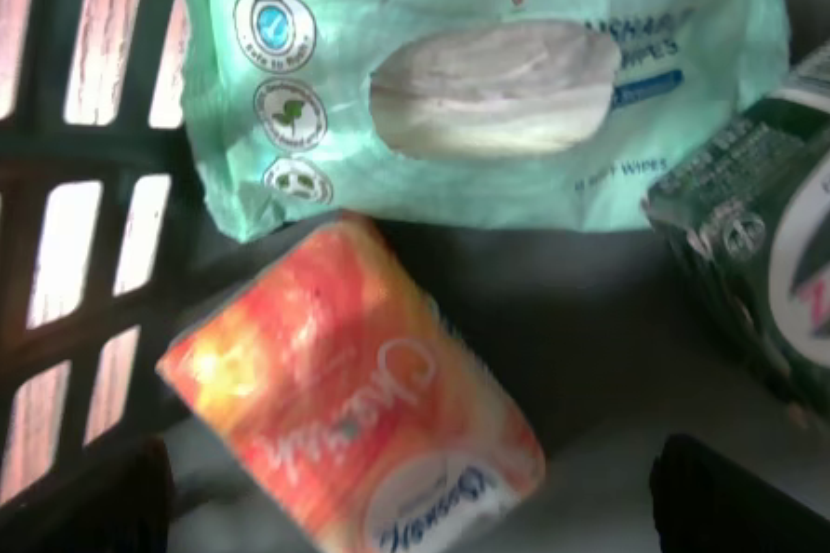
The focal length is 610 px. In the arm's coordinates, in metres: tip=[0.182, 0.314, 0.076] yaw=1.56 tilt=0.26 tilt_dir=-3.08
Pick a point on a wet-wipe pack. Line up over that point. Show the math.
Wet-wipe pack: pixel (585, 34)
Where the gripper would land: (405, 389)
Offset right in the image ≈ 0.030 m
Offset up in the image ≈ 0.068 m
Image right, in the arm's axes = (cos(yaw), sin(yaw)) = (cos(1.56), sin(1.56)) = (0.011, 1.000)
Image up, in the arm's axes = (-sin(yaw), cos(yaw)) = (-1.000, 0.011)
Move = offset right × image right + offset up × image up = 0.030 × (0.011, 1.000) + 0.068 × (-1.000, 0.011) = (-0.068, 0.031) m
Target = tip + move = (0.182, 0.314) + (-0.068, 0.031) = (0.114, 0.345) m
Distance to move = √((-0.068)² + 0.031²) = 0.075 m
Already lined up (within 0.02 m)? 0.075 ≥ 0.02, so no
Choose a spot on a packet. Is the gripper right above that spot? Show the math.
Packet: pixel (367, 421)
Where the gripper would land: (405, 389)
Offset right in the image ≈ -0.008 m
Offset up in the image ≈ -0.007 m
Image right, in the arm's axes = (cos(yaw), sin(yaw)) = (cos(1.56), sin(1.56)) = (0.011, 1.000)
Image up, in the arm's axes = (-sin(yaw), cos(yaw)) = (-1.000, 0.011)
Move = offset right × image right + offset up × image up = -0.008 × (0.011, 1.000) + (-0.007) × (-1.000, 0.011) = (0.007, -0.008) m
Target = tip + move = (0.182, 0.314) + (0.007, -0.008) = (0.189, 0.306) m
Distance to move = √(0.007² + (-0.008)²) = 0.011 m
Lined up (within 0.02 m)? 0.011 < 0.02, so yes
